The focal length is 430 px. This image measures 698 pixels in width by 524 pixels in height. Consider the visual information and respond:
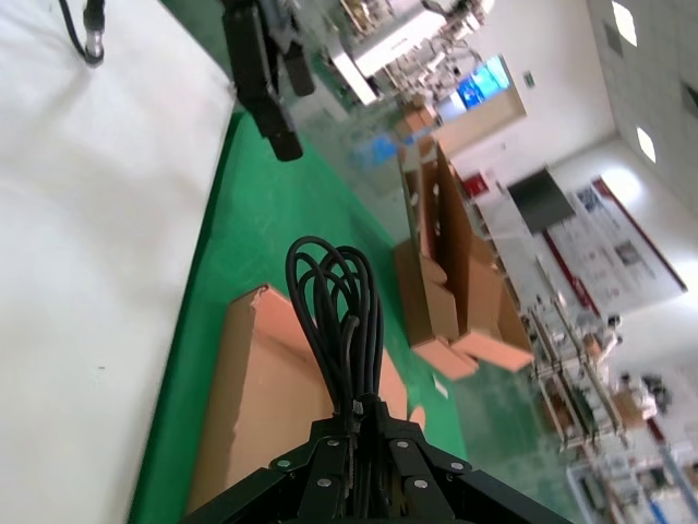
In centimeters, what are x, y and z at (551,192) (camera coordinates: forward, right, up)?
(448.2, 211.3, 74.6)

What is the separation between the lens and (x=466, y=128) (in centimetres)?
472.2

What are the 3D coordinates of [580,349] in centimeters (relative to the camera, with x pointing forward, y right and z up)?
(343.2, 186.0, -69.9)

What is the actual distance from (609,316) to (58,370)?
430.9 cm

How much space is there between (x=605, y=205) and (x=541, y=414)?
2.268m

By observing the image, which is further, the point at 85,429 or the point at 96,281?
the point at 96,281

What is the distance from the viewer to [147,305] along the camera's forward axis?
33.4cm

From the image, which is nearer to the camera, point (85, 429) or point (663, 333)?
point (85, 429)

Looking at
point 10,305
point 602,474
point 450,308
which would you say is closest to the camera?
point 10,305

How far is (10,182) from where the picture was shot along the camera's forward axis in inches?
11.16

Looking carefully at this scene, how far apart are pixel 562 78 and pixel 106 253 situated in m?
5.059

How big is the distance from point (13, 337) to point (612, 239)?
4.728 meters

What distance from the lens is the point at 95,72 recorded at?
391mm

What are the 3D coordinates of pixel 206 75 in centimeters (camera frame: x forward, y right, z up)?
(55.7, -18.9, 24.6)

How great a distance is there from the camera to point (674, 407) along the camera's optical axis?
322.7cm

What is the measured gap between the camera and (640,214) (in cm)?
413.7

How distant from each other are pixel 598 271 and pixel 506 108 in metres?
1.941

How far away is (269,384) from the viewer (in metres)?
0.389

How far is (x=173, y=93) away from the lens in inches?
18.94

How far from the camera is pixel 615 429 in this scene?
308.5 cm

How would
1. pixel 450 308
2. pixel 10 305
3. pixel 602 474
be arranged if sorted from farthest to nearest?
1. pixel 602 474
2. pixel 450 308
3. pixel 10 305

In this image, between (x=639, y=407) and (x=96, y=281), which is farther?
(x=639, y=407)

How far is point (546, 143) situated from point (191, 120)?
5129 millimetres
